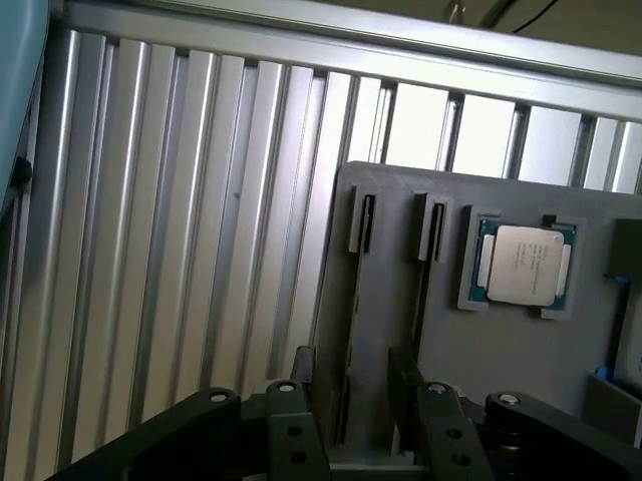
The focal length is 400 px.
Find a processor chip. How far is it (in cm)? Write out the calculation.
Location: (527, 253)
Edge pixels: (520, 304), (531, 228)
Apparent size = sqrt((531 - 520)**2 + (304 - 228)**2) = 77 px
Actual size ~ 4.2 cm
Distance from the camera = focal length * actual size / apparent size = 400 * 4.2 / 77 = 21.8 cm
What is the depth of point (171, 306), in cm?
23.5
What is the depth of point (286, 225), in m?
0.23
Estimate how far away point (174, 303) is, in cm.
23.5
